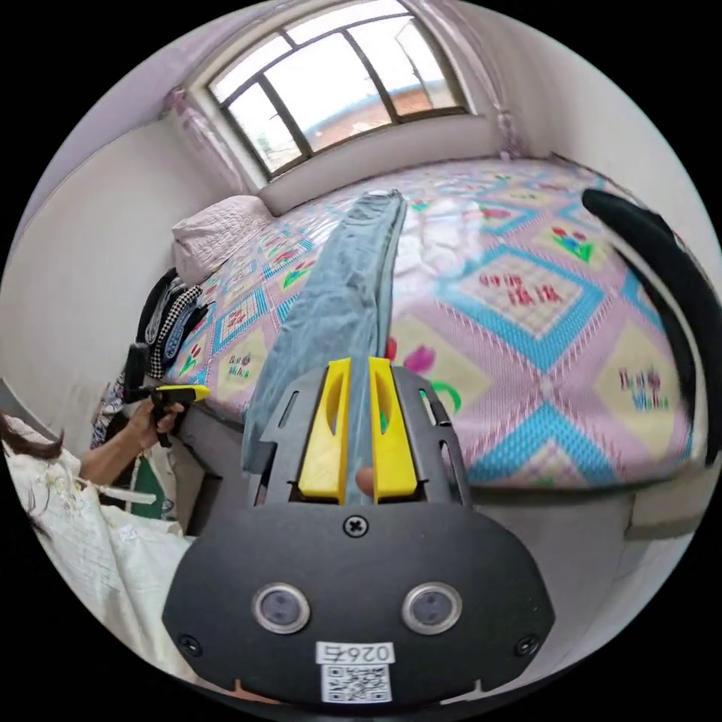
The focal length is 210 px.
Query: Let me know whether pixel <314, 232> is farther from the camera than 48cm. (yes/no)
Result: yes
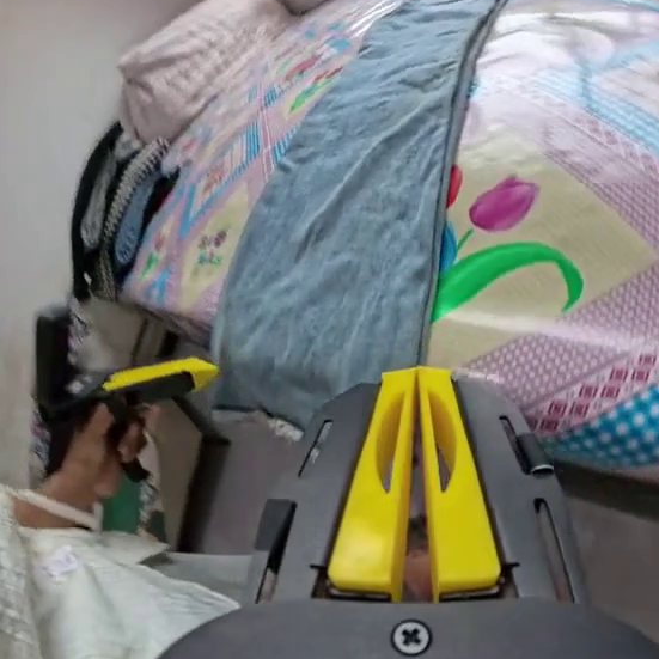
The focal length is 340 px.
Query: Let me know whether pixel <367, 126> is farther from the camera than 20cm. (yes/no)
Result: yes
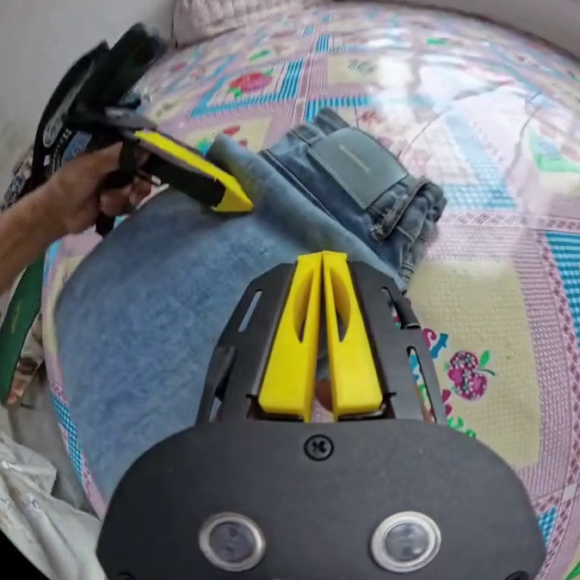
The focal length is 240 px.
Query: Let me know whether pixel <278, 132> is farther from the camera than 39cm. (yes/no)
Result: no
